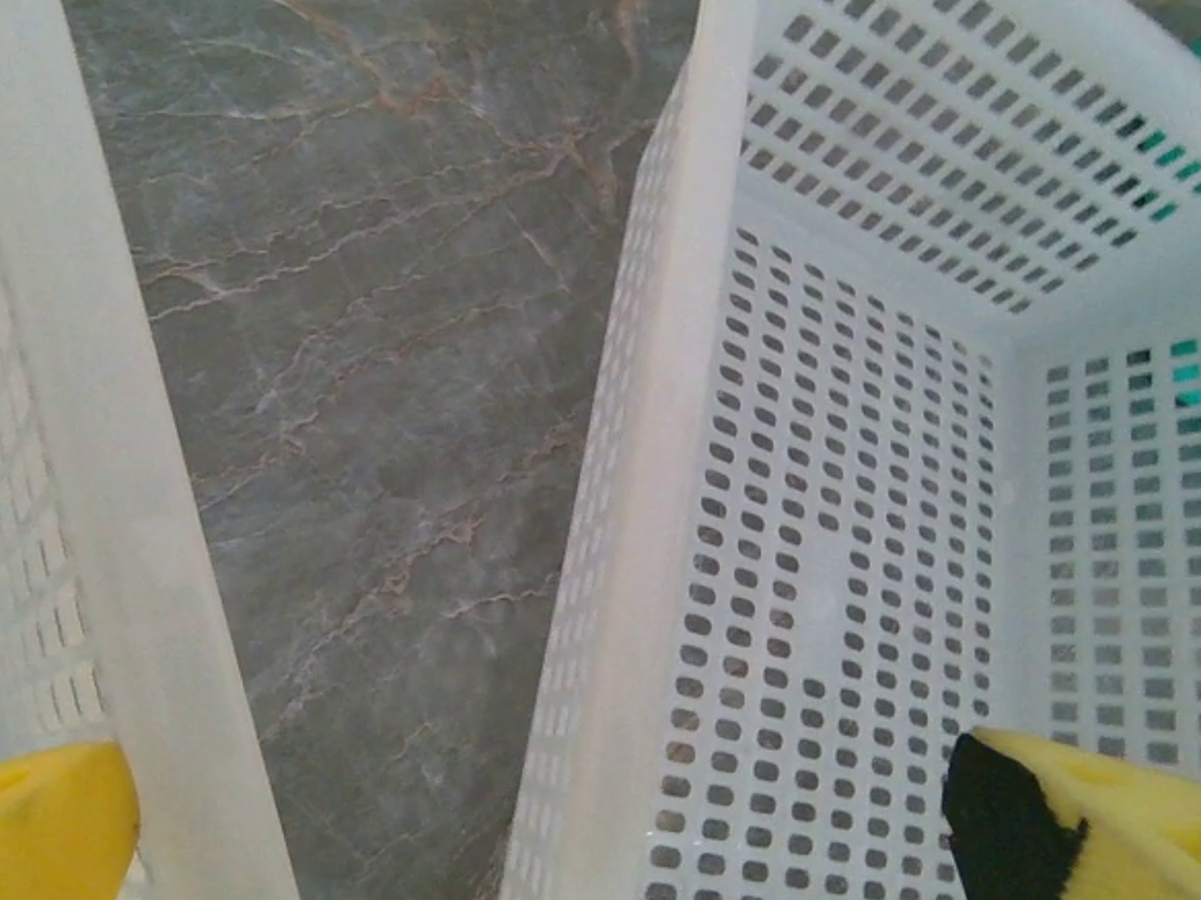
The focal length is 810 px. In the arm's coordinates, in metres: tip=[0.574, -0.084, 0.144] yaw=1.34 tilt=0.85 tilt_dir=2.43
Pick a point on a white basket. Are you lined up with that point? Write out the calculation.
White basket: pixel (889, 514)
Where the gripper would land if lowered straight down: (326, 738)
Gap right in the image ≈ 0.190 m
Gap up in the image ≈ 0.070 m
Image right, in the arm's axes = (cos(yaw), sin(yaw)) = (cos(1.34), sin(1.34)) = (0.229, 0.973)
Image up, in the arm's axes = (-sin(yaw), cos(yaw)) = (-0.973, 0.229)
Move = gap right · image right + gap up · image up = 0.190 · (0.229, 0.973) + 0.070 · (-0.973, 0.229) = (-0.025, 0.201) m
Target = tip + move = (0.574, -0.084) + (-0.025, 0.201) = (0.549, 0.117) m
Distance to move = √((-0.025)² + 0.201²) = 0.203 m
Lined up (within 0.02 m)? 0.203 ≥ 0.02, so no
